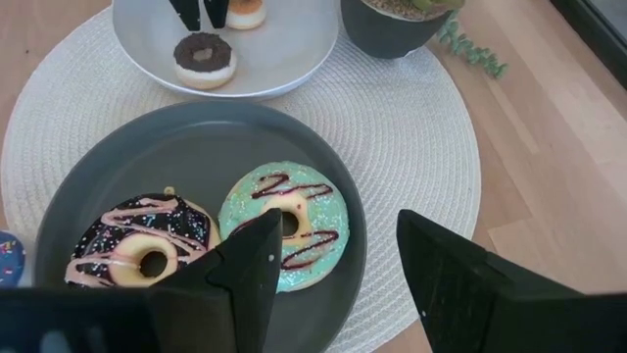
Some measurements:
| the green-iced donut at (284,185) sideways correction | 3 cm left |
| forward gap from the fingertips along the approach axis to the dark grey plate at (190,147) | 13 cm |
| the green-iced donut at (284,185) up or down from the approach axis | down |
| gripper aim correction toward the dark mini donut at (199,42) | 10 cm left, then 7 cm up |
